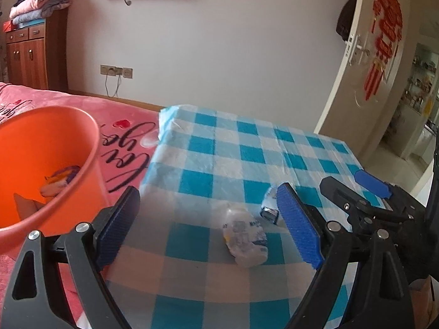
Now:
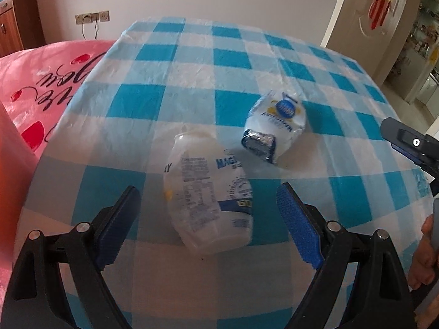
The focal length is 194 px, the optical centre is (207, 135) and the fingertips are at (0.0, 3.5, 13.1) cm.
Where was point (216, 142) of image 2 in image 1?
[249, 213]
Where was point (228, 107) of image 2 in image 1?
[251, 192]
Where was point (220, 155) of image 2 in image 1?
[251, 220]
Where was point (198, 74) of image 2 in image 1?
[232, 167]
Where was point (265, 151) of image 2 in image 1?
[273, 218]
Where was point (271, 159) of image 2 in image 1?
[275, 222]
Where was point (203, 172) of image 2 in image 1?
[243, 228]
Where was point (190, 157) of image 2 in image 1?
[236, 220]
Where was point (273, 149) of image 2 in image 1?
[277, 217]
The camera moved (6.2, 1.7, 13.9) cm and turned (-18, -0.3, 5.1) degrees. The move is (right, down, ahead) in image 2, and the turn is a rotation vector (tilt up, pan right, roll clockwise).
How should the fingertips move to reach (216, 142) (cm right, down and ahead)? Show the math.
Match in image 1: (249, 213)
Lens distortion: too large to triangulate
Depth ≈ 15.0 cm
Right of the camera = (x - centre x) × depth / focal length = (216 - 207) × 15.0 / 194 = 0.7 cm
Down from the camera = (y - centre y) × depth / focal length = (142 - 135) × 15.0 / 194 = 0.5 cm
From the fingertips = (right, down, depth) - fingertips = (0.7, 0.5, 15.0) - (0.0, 3.5, 13.1) = (0.7, -3.0, 1.9) cm
Between the fingers? no
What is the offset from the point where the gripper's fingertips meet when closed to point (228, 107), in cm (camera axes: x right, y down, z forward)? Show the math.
Match in image 1: (251, 192)
Lens distortion: too large to triangulate
Depth ≈ 20.6 cm
Right of the camera = (x - centre x) × depth / focal length = (228 - 207) × 20.6 / 194 = 2.2 cm
Down from the camera = (y - centre y) × depth / focal length = (107 - 135) × 20.6 / 194 = -3.0 cm
From the fingertips = (right, down, depth) - fingertips = (2.2, -3.0, 20.6) - (0.0, 3.5, 13.1) = (2.2, -6.5, 7.5) cm
Between the fingers? no
